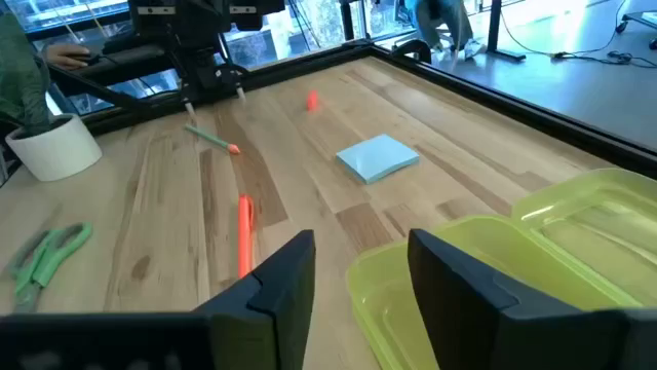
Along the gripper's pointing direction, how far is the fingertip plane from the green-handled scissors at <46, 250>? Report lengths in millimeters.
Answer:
217 millimeters along the approach axis.
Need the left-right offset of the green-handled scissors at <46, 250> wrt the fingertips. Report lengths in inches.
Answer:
It's 13.0 inches left.
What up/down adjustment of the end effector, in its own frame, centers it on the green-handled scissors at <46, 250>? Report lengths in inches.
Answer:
Shift 5.4 inches down.
